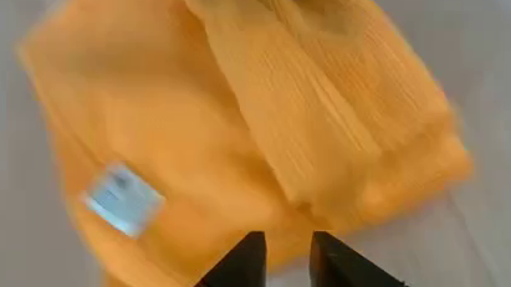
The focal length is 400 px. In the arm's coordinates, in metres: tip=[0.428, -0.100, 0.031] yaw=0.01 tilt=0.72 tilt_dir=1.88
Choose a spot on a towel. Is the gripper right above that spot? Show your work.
Towel: at (219, 126)
Going straight down, the gripper lands at: (306, 267)
Error right in the picture ≈ -0.028 m
Error up in the picture ≈ 0.052 m
Picture right, in the arm's axes = (cos(yaw), sin(yaw)) = (cos(0.01), sin(0.01)) = (1.000, 0.010)
Picture up, in the arm's axes = (-sin(yaw), cos(yaw)) = (-0.010, 1.000)
Move = error right · picture right + error up · picture up = -0.028 · (1.000, 0.010) + 0.052 · (-0.010, 1.000) = (-0.029, 0.052) m
Goal = tip + move = (0.428, -0.100) + (-0.029, 0.052) = (0.399, -0.048) m
Distance to move = √((-0.029)² + 0.052²) = 0.060 m
Lined up (within 0.02 m)? 0.060 ≥ 0.02, so no
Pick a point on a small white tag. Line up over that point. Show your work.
Small white tag: at (123, 198)
Going straight down, the gripper lands at: (306, 267)
Error right in the picture ≈ -0.066 m
Error up in the picture ≈ 0.026 m
Picture right, in the arm's axes = (cos(yaw), sin(yaw)) = (cos(0.01), sin(0.01)) = (1.000, 0.010)
Picture up, in the arm's axes = (-sin(yaw), cos(yaw)) = (-0.010, 1.000)
Move = error right · picture right + error up · picture up = -0.066 · (1.000, 0.010) + 0.026 · (-0.010, 1.000) = (-0.066, 0.025) m
Goal = tip + move = (0.428, -0.100) + (-0.066, 0.025) = (0.362, -0.075) m
Distance to move = √((-0.066)² + 0.025²) = 0.071 m
Already lined up (within 0.02 m)? 0.071 ≥ 0.02, so no
